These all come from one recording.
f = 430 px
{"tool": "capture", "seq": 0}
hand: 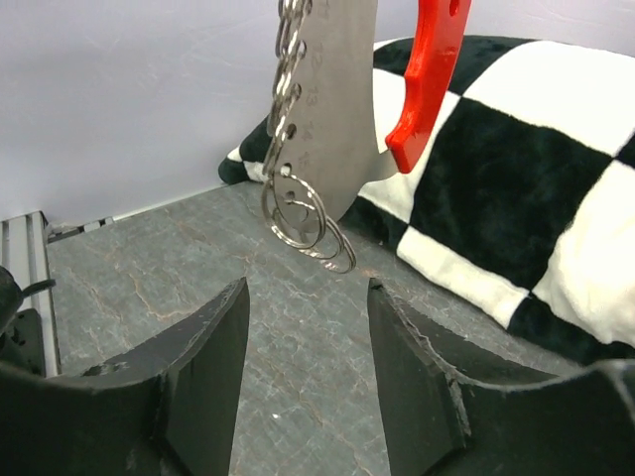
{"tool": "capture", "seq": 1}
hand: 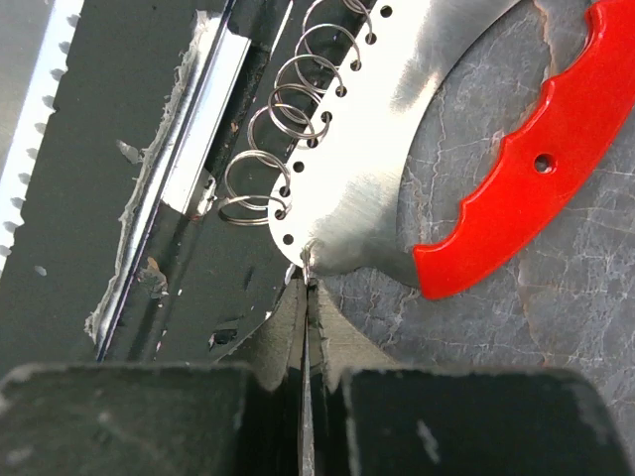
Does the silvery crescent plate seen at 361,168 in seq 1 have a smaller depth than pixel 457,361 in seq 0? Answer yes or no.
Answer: No
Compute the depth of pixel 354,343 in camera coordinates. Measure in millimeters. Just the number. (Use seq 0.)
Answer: 427
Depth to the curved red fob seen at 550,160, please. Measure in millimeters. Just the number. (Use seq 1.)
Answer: 146
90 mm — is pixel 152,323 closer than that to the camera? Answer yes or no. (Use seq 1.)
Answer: No
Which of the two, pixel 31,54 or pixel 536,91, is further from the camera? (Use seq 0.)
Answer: pixel 31,54
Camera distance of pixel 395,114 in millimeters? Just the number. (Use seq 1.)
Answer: 151
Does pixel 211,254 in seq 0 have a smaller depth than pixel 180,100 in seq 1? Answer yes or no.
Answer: No
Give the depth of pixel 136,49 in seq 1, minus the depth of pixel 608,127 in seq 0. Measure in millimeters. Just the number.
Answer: -212
